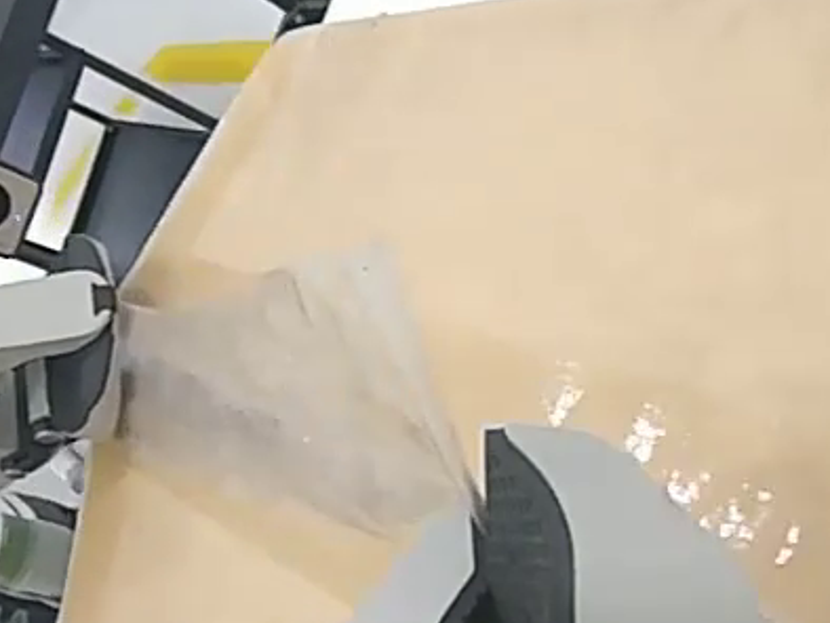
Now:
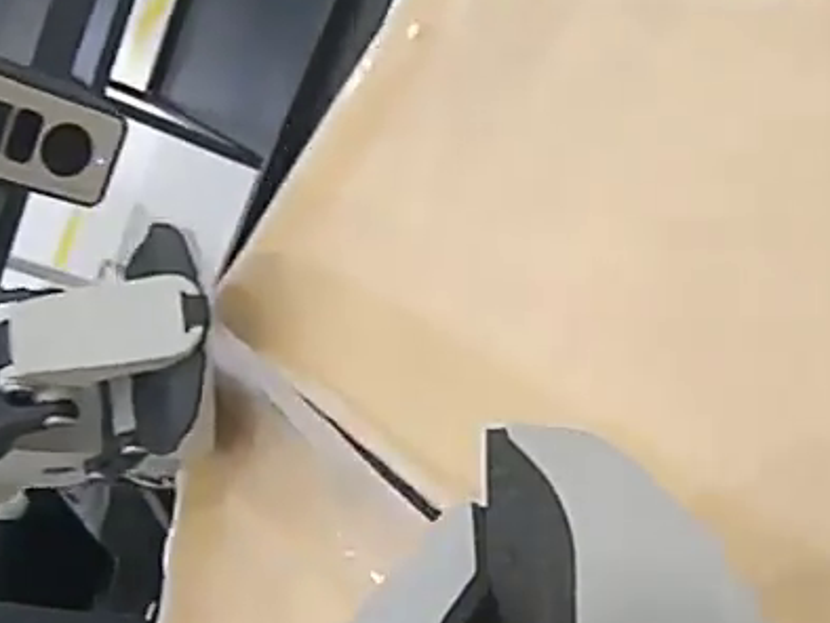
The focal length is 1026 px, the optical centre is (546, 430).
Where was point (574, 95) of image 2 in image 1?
[383, 109]
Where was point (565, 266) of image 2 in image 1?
[376, 233]
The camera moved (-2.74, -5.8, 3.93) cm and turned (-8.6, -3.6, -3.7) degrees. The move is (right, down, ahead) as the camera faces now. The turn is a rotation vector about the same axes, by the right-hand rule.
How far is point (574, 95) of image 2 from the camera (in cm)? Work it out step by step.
Match in image 1: (383, 109)
Lens distortion: small
With the camera's turn undone = (383, 109) rotated by (8.6, 3.6, 3.7) degrees = (468, -75)
Shift in y = -75 − 95 = -170 px
Pixels from centre = -75 − 430 = -505 px
Depth = (focal length × move down − pixels from centre × move ahead) ÷ shift = (1026 × (-5.8) − (-505) × 3.93) ÷ (-170) = (-5950.8 − (-1984.65)) ÷ (-170) = -3966.15 ÷ (-170) = 23.3 cm
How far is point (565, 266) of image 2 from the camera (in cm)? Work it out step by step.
Match in image 1: (376, 233)
Lens distortion: small
With the camera's turn undone = (376, 233) rotated by (8.6, 3.6, 3.7) degrees = (455, 61)
Shift in y = 61 − 266 = -205 px
Pixels from centre = 61 − 430 = -369 px
Depth = (focal length × move down − pixels from centre × move ahead) ÷ shift = (1026 × (-5.8) − (-369) × 3.93) ÷ (-205) = (-5950.8 − (-1450.17)) ÷ (-205) = -4500.63 ÷ (-205) = 22.0 cm
